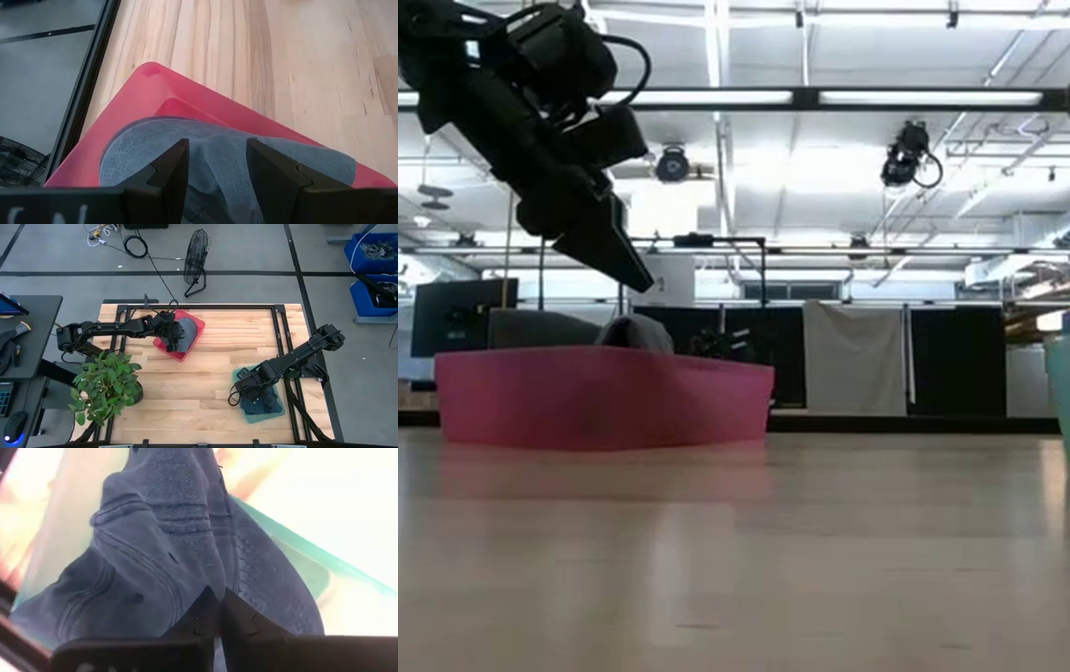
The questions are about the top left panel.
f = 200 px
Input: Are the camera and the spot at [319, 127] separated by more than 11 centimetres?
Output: yes
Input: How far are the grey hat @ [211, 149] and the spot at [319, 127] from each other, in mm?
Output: 150 millimetres
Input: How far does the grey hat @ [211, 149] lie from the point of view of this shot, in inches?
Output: 5.4 inches
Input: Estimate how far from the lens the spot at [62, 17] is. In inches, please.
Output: 77.7 inches
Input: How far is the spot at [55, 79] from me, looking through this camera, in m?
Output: 1.653 metres
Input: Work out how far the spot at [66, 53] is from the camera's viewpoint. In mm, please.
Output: 1753 millimetres
